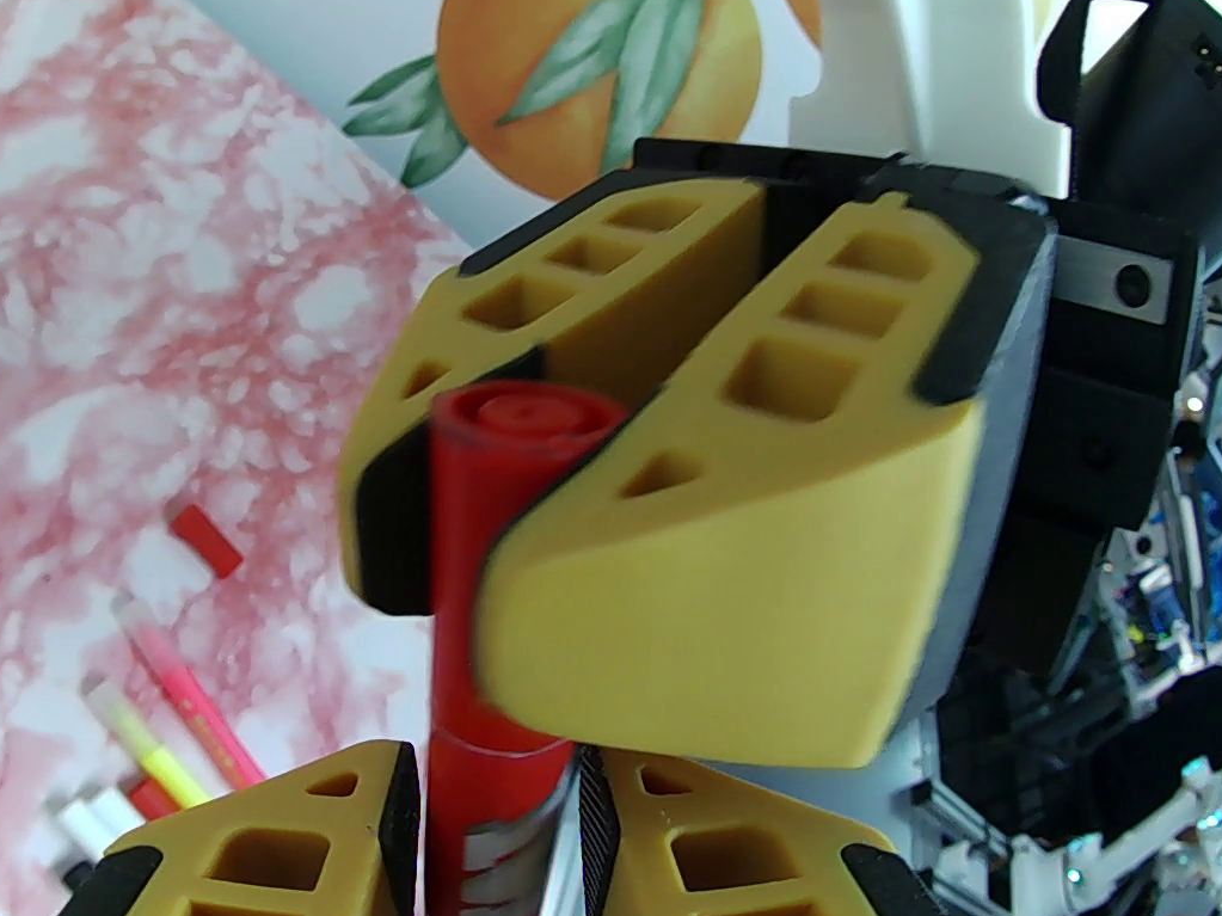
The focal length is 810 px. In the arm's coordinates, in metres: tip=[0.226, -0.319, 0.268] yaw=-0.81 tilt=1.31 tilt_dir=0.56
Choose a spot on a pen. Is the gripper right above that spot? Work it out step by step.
Pen: pixel (493, 837)
Spot straight below the gripper: (453, 743)
Gap right in the image ≈ -0.005 m (measured in the arm's xy plane; from this camera angle, the point appears right of the landing spot)
Gap up in the image ≈ -0.016 m
Image right, in the arm's axes = (cos(yaw), sin(yaw)) = (cos(-0.81), sin(-0.81)) = (0.689, -0.724)
Image up, in the arm's axes = (-sin(yaw), cos(yaw)) = (0.724, 0.689)
Move = gap right * image right + gap up * image up = -0.005 * (0.689, -0.724) + (-0.016) * (0.724, 0.689) = (-0.015, -0.007) m
Goal = tip + move = (0.226, -0.319) + (-0.015, -0.007) = (0.211, -0.326) m
Distance to move = sqrt((-0.015)^2 + (-0.007)^2) = 0.017 m
Lined up (within 0.02 m)? 0.017 < 0.02, so yes
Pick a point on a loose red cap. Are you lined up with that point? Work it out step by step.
Loose red cap: pixel (206, 540)
Spot straight below the gripper: (453, 743)
Gap right in the image ≈ 0.037 m (measured in the arm's xy plane; from this camera angle, the point appears left of the landing spot)
Gap up in the image ≈ 0.169 m
Image right, in the arm's axes = (cos(yaw), sin(yaw)) = (cos(-0.81), sin(-0.81)) = (0.689, -0.724)
Image up, in the arm's axes = (-sin(yaw), cos(yaw)) = (0.724, 0.689)
Move = gap right * image right + gap up * image up = 0.037 * (0.689, -0.724) + 0.169 * (0.724, 0.689) = (0.148, 0.090) m
Goal = tip + move = (0.226, -0.319) + (0.148, 0.090) = (0.374, -0.229) m
Distance to move = sqrt(0.148^2 + 0.090^2) = 0.173 m
Lined up (within 0.02 m)? 0.173 >= 0.02, so no
